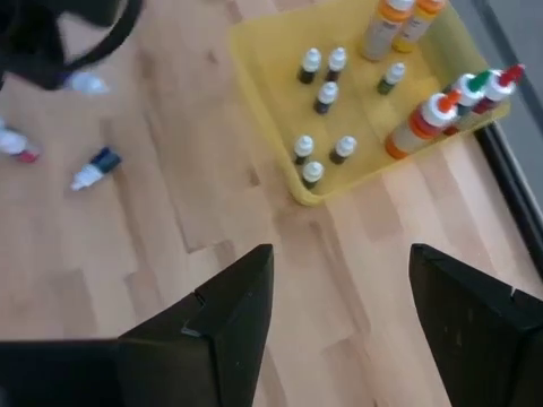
Question: how far till the fingertips are even with the dark food coloring bottle at <312, 58>
Use centimetres. Reply in plain English.
Answer: 31.5cm.

Question: Hey, is the tray at <273, 40> within 20cm of your fingertips right now? True or false?
Answer: False.

Question: How far away is the cap at <337, 57> from the hand's fingertips? Use centimetres. Reply in plain English.
Answer: Something like 32.9cm.

Question: For the hand to aim right at the dark food coloring bottle at <312, 58>, up or down according to its camera? Reply in plain English.
Answer: Up, toward the dark food coloring bottle at <312, 58>.

Question: Must the end effector translate rightward to align with the dark food coloring bottle at <312, 58>? True or false?
Answer: False.

